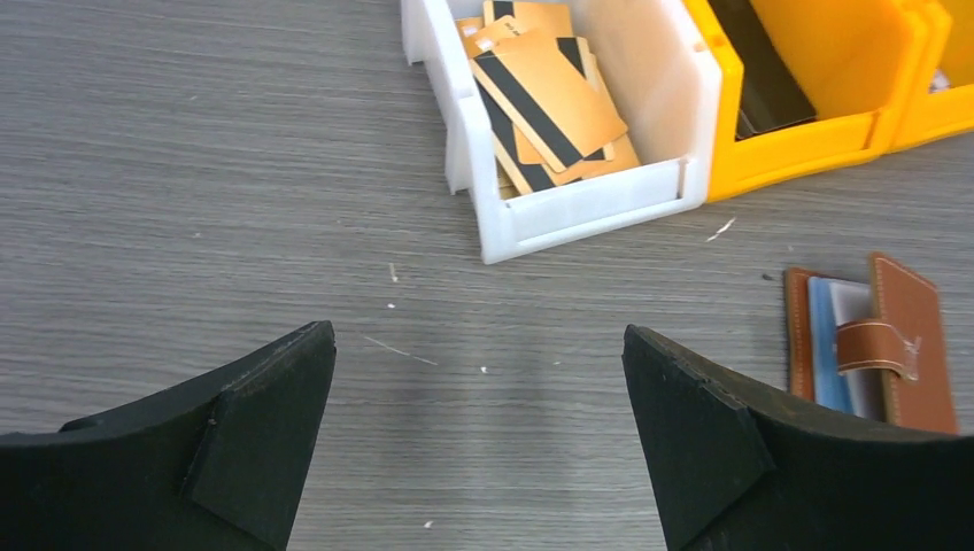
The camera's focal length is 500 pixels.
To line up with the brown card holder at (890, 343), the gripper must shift right.
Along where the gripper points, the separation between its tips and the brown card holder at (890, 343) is 3.8 centimetres.
